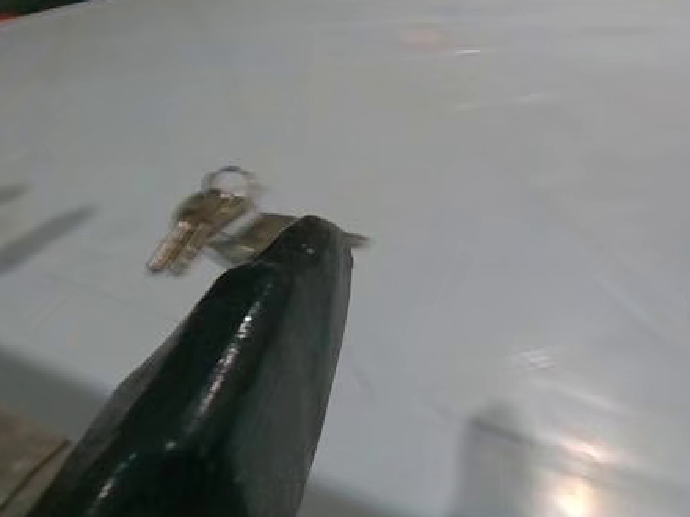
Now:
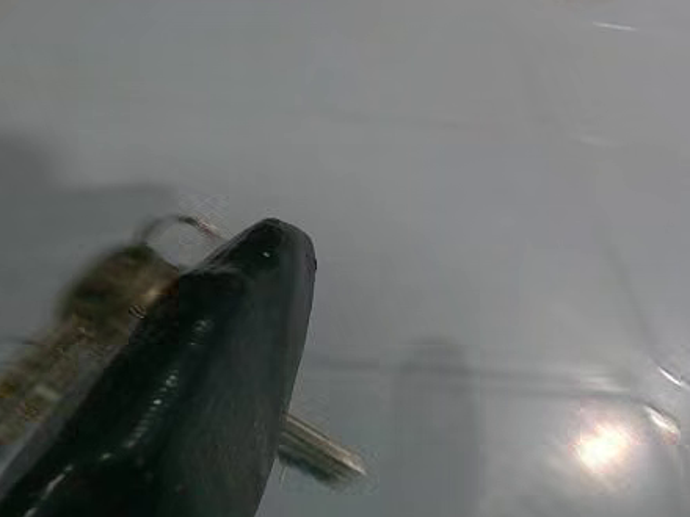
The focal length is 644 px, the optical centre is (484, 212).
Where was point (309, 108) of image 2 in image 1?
[256, 122]
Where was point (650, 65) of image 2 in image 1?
[471, 65]
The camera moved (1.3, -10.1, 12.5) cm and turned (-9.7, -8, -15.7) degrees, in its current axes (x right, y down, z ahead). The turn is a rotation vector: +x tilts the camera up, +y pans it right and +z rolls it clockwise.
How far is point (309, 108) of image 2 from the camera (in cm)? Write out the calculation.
In image 1: (256, 122)
Lens distortion: small
Without the rotation = (256, 122) rotated by (9.7, 8, 15.7) degrees = (392, -34)
Parallax in y = -34 - 108 = -142 px
Pixels from centre = -34 - 212 = -246 px
Depth = (focal length · move down - pixels from centre · move ahead) / parallax = (644 · (-10.1) - (-246) · 12.5) / (-142) = (-6504.4 - (-3075)) / (-142) = -3429.4 / (-142) = 24.2 cm
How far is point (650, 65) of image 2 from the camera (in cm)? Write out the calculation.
In image 1: (471, 65)
Lens distortion: small
Without the rotation = (471, 65) rotated by (9.7, 8, 15.7) degrees = (621, -42)
Parallax in y = -42 - 65 = -107 px
Pixels from centre = -42 - 212 = -254 px
Depth = (focal length · move down - pixels from centre · move ahead) / parallax = (644 · (-10.1) - (-254) · 12.5) / (-107) = (-6504.4 - (-3175)) / (-107) = -3329.4 / (-107) = 31.1 cm
